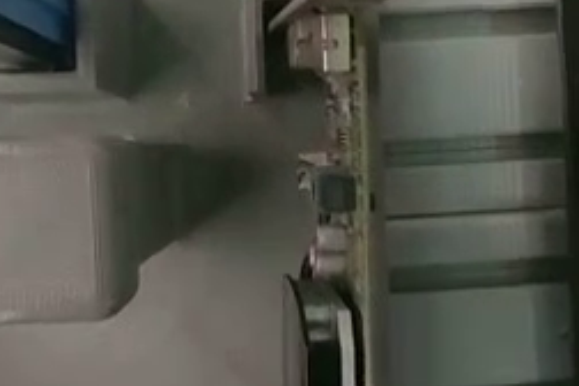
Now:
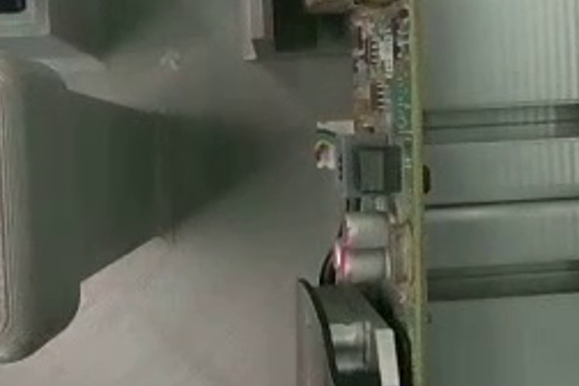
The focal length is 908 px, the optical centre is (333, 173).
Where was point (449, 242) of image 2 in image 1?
[409, 245]
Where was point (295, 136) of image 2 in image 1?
[283, 160]
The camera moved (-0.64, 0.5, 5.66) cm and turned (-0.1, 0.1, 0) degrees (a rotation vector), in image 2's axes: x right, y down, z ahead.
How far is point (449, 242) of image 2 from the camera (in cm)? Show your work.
Same point in image 1: (409, 245)
Lens distortion: small
With the camera's turn undone = (409, 245) rotated by (0.1, -0.1, 0) degrees = (407, 243)
Parallax in x = 407 - 449 = -42 px
Pixels from centre = 407 - 333 = 74 px
Depth = (focal length × move right - pixels from centre × move ahead) / parallax = (908 × (-0.64) - 74 × 5.66) / (-42) = (-581.12 - 418.84) / (-42) = -999.96 / (-42) = 23.8 cm
